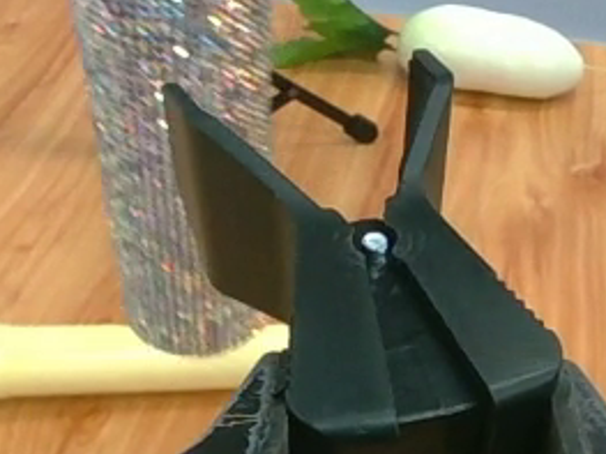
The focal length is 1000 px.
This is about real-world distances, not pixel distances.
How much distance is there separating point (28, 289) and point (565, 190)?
1.071 ft

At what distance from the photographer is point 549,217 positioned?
1.981 feet

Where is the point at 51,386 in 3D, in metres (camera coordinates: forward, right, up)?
(0.494, -0.118, -0.077)

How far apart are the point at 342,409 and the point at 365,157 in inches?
21.14

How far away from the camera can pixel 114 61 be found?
20.1 centimetres

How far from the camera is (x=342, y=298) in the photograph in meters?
0.137

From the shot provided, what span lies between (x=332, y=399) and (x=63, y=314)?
45.5 cm

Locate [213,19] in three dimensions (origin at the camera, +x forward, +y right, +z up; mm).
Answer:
(195, -16, 39)

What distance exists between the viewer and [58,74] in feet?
2.370

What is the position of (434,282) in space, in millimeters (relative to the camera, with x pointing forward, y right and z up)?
(136, 18, -8)

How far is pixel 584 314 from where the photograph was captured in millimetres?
544

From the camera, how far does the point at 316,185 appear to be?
630 mm

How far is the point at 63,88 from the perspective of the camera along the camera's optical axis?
71.0 cm

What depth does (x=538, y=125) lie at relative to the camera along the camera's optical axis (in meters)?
0.674

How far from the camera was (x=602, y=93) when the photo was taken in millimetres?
702
